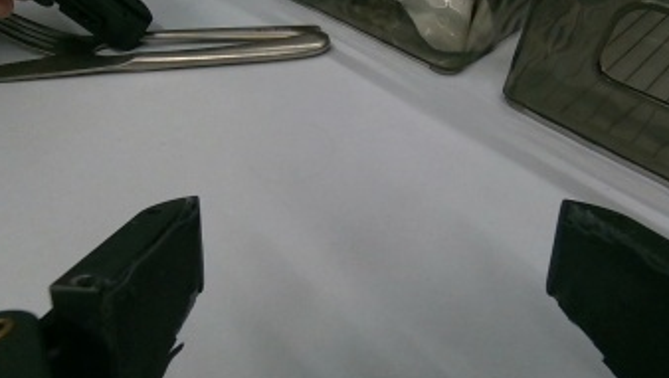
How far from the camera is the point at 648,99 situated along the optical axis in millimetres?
159

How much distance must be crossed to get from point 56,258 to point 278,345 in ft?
0.30

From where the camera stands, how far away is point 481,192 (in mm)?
172

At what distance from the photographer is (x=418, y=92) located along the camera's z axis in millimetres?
215

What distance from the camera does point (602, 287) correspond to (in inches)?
3.15

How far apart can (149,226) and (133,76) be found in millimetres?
186

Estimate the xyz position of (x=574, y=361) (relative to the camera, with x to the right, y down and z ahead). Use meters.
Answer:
(0.072, 0.052, 0.129)

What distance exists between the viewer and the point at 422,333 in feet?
0.45

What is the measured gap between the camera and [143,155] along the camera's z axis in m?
0.19

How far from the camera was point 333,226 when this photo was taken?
0.538ft

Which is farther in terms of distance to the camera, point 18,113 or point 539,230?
point 18,113

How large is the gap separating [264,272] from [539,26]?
0.483 feet

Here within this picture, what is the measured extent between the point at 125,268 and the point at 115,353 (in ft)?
0.04

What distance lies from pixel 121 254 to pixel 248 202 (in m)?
0.10

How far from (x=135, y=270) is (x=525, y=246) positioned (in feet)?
0.44

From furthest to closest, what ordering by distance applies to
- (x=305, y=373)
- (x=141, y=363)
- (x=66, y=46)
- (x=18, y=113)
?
(x=66, y=46) → (x=18, y=113) → (x=305, y=373) → (x=141, y=363)

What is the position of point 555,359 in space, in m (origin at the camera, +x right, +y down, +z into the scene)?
(0.067, 0.051, 0.129)

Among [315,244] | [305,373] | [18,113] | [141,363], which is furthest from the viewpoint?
[18,113]

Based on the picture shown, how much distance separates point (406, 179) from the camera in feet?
0.58

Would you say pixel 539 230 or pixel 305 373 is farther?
pixel 539 230

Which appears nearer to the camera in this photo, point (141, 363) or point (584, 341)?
point (141, 363)

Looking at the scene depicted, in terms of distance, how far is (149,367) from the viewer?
0.07 m

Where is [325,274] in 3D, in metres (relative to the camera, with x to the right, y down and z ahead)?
(-0.003, 0.030, 0.151)
